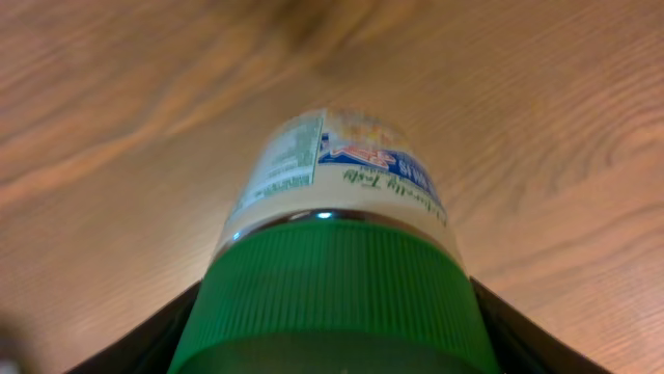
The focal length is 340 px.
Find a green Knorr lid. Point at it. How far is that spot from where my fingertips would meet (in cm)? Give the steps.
Where the fingertips would meet: pixel (328, 309), depth ≈ 9.5 cm
Green Knorr lid: pixel (333, 296), depth ≈ 5.1 cm
Forward = object depth - fingertip depth = 5.1 - 9.5 = -4.4 cm
Right of the fingertips ≈ 0.1 cm
Down from the fingertips ≈ -1.8 cm
Straight-line distance = sqrt(forward^2 + right^2 + down^2) = sqrt((-4.4)^2 + 0.1^2 + (-1.8)^2) = 4.8 cm
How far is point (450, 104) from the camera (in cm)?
25.8
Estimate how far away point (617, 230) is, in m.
0.29
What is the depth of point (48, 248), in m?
0.25
